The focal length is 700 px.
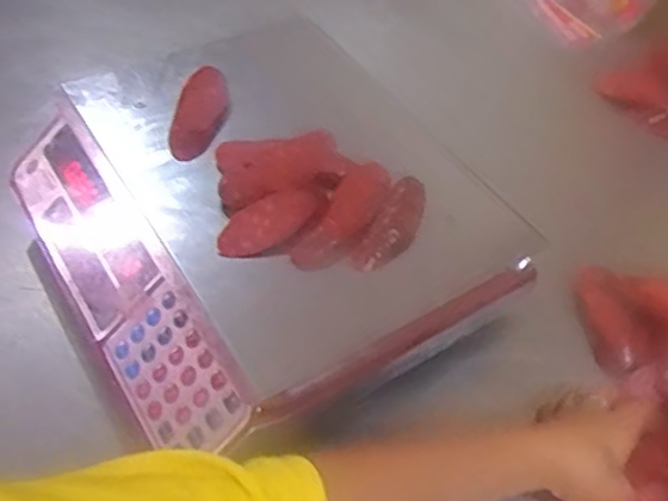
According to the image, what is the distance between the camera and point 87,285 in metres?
0.559

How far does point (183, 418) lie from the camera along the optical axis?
1.587 feet

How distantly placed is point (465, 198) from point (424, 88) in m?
0.187

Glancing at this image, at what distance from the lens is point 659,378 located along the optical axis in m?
0.577

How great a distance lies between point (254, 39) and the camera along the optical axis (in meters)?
0.671

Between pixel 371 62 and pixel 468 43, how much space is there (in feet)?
0.474

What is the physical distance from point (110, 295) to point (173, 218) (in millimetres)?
78

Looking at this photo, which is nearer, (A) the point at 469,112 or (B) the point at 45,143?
(B) the point at 45,143

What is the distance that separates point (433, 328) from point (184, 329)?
18.5 cm

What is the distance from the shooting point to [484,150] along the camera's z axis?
1.108m

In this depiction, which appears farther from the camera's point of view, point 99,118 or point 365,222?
point 99,118

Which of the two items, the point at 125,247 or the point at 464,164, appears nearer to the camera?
the point at 125,247

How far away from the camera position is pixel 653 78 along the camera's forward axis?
805mm

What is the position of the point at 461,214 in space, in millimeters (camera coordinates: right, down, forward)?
(204, -58, 1123)

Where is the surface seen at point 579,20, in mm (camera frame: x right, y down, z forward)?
(326, -305, 929)

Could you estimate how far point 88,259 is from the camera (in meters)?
0.568

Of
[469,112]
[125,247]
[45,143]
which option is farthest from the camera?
[469,112]

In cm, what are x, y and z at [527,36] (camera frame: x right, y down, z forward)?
(27.3, -30.2, 98.6)

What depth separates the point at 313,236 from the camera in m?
0.517

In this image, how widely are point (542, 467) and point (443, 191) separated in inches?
27.61

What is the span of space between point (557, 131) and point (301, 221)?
0.675 metres

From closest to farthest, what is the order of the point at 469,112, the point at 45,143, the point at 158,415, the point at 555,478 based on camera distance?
the point at 555,478
the point at 158,415
the point at 45,143
the point at 469,112

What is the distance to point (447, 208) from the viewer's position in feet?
3.653
